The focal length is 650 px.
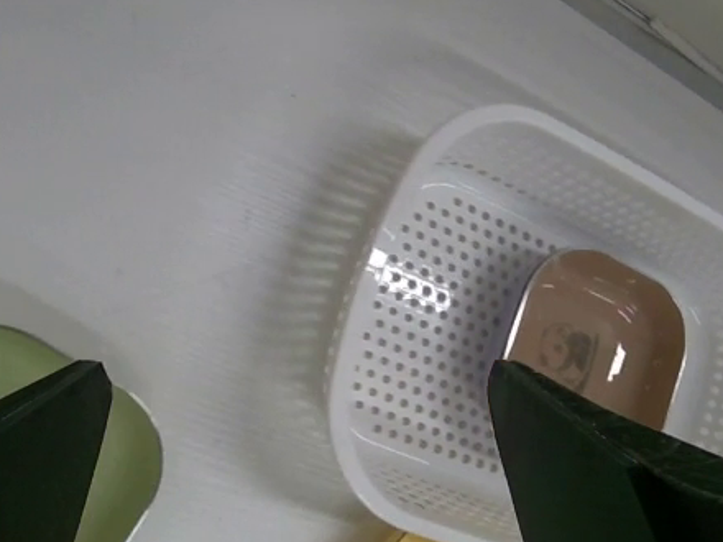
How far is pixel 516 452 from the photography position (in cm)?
13.3

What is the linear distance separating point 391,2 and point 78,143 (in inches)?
8.55

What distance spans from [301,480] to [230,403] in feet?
0.223

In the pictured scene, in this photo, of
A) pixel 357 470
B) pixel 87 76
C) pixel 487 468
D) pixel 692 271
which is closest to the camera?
pixel 357 470

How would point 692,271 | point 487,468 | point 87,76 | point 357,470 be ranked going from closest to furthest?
point 357,470 → point 87,76 → point 487,468 → point 692,271

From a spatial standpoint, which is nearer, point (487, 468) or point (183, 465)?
point (183, 465)

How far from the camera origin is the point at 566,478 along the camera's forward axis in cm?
10.7

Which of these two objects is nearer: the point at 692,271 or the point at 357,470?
the point at 357,470

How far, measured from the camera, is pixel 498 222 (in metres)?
0.449

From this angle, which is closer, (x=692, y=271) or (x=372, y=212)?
(x=372, y=212)

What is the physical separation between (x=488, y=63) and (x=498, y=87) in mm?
18

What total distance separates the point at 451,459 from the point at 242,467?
14.3 centimetres

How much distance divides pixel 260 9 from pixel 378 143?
10.8cm

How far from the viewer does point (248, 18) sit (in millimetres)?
387

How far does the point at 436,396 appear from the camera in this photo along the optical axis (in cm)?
42.9

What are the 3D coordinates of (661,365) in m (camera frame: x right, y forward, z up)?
(0.211, 0.462, -0.067)

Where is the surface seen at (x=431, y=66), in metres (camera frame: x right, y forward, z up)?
(0.045, 0.435, 0.135)

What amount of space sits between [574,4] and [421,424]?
324mm

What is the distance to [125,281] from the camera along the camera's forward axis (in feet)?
1.168

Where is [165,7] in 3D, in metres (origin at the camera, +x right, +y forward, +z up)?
(-0.113, 0.368, 0.151)

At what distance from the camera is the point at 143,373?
1.177ft

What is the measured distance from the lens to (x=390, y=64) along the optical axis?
1.388 ft

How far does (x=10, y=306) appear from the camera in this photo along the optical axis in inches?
13.09
